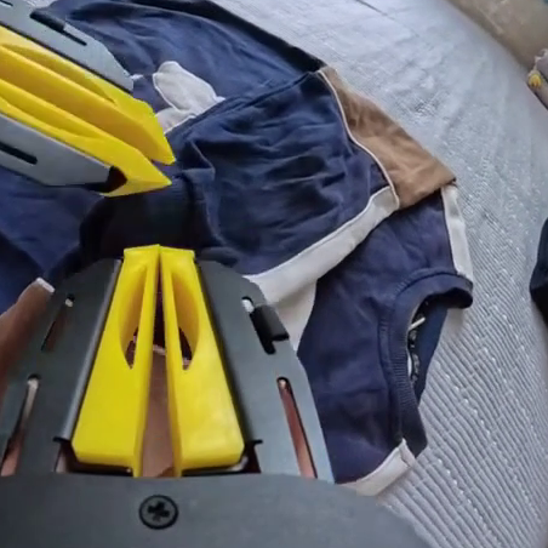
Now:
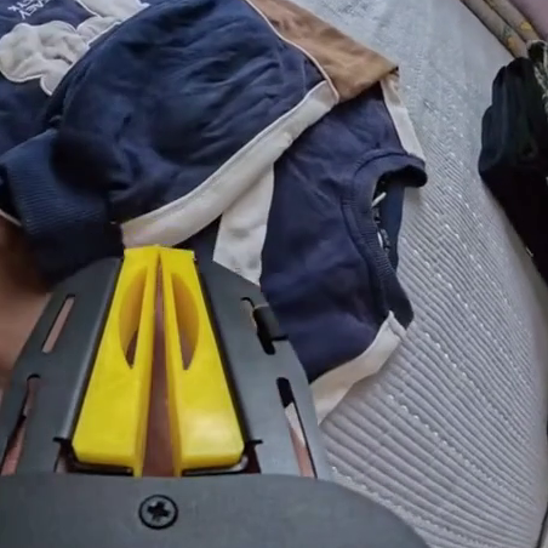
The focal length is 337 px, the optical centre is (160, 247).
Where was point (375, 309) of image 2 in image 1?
[388, 436]
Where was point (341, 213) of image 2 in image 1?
[376, 335]
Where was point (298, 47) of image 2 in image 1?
[367, 150]
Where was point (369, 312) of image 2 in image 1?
[382, 437]
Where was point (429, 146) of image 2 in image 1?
[482, 261]
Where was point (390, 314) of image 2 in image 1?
[403, 442]
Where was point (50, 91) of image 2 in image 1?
hidden
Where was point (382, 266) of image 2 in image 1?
[404, 394]
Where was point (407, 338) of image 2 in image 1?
[418, 464]
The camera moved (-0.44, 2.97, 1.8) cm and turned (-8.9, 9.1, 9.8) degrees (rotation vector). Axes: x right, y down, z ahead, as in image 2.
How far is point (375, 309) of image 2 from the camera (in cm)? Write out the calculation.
Match in image 1: (388, 436)
Lens distortion: too large to triangulate
Estimated depth ~ 20.5 cm
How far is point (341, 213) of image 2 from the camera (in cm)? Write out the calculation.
Match in image 1: (376, 335)
Lens distortion: too large to triangulate
Estimated depth ~ 23.5 cm
